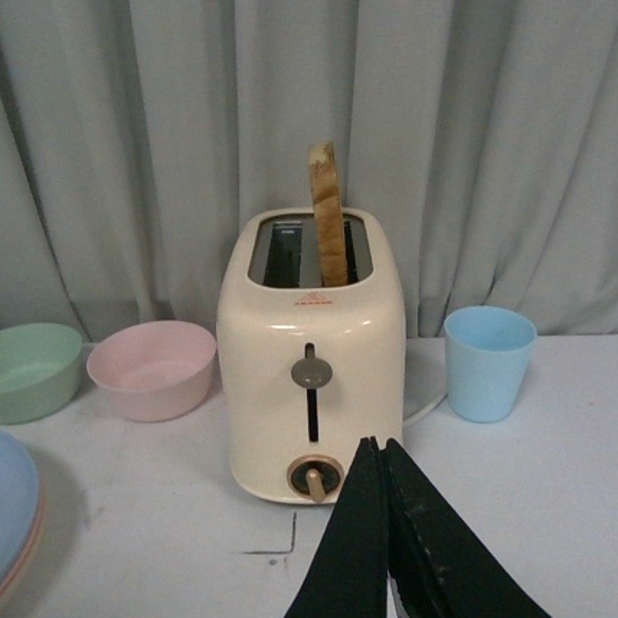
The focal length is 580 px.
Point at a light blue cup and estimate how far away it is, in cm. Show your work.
Position in the image: (478, 389)
Opposite edges: (490, 307), (490, 421)
Size in pixels = 421 − 307 = 114 px
Real size ≈ 10.3 cm
Distance from the camera = focal length × real size ÷ size in pixels = 580 × 10.3 ÷ 114 = 52.4 cm
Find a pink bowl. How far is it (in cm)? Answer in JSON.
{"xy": [153, 368], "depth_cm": 58.8}
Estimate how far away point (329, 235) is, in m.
0.410
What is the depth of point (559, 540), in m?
0.401
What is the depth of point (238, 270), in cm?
41.7
